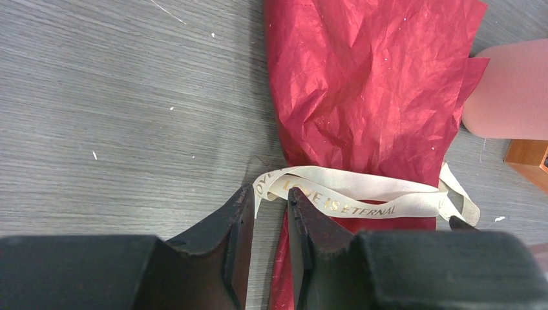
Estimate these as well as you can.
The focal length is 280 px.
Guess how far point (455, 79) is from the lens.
Approx. 28.1 centimetres

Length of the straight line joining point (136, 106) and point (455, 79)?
Approx. 30.3 centimetres

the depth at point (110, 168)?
Approx. 22.3 centimetres

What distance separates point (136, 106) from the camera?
Approx. 22.4 centimetres

